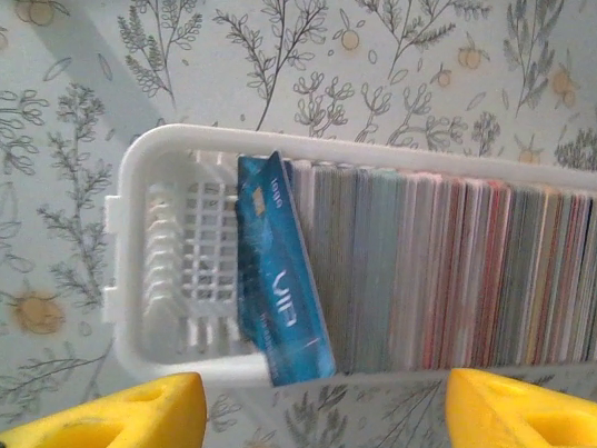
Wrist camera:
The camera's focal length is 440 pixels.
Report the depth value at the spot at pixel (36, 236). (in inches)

7.7 in

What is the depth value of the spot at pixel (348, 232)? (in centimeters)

16.7 cm

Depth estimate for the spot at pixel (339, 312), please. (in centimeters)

17.2 cm

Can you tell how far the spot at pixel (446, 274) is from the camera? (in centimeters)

18.0 cm

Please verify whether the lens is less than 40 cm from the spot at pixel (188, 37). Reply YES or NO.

YES

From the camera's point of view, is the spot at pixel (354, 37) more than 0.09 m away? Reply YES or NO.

YES

